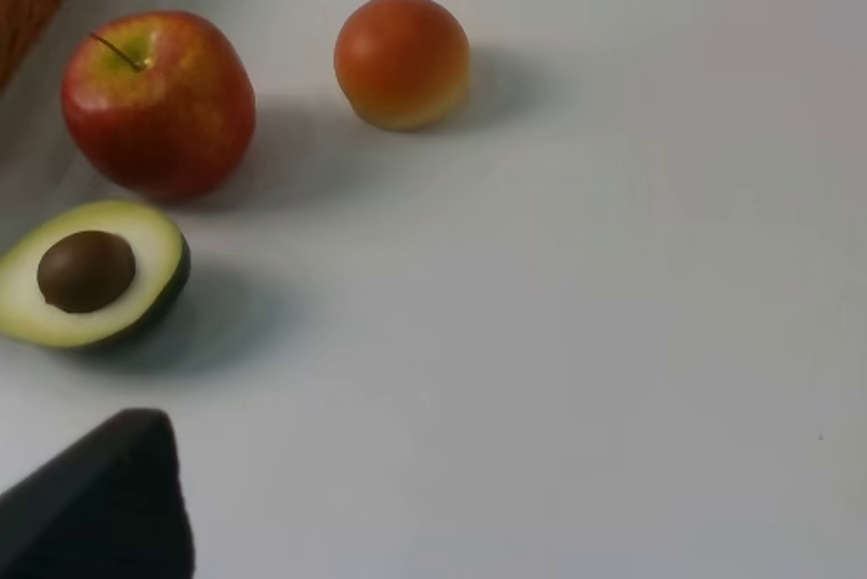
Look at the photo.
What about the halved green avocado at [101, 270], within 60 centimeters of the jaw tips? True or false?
True
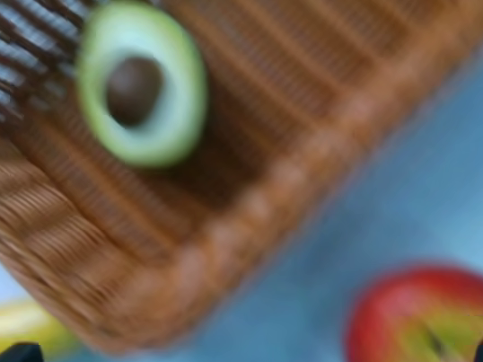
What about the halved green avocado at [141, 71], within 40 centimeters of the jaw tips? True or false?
True
